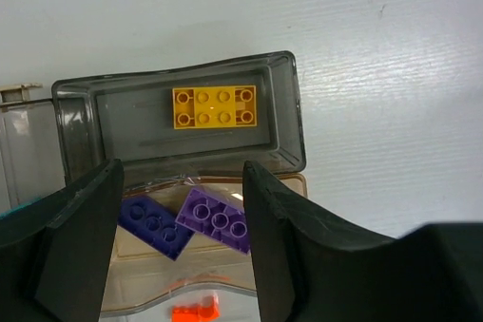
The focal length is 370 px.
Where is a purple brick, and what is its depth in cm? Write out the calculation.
Position in the image: (204, 214)
Opposite edges: (211, 237), (227, 203)
Size in pixels = sqrt((227 - 211)**2 + (237 - 203)**2) = 38 px
Physical size ~ 3.0 cm
Distance = focal length * physical size / size in pixels = 370 * 3.0 / 38 = 29.2 cm
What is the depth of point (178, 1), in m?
0.299
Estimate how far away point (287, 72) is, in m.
0.249
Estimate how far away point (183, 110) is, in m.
0.286
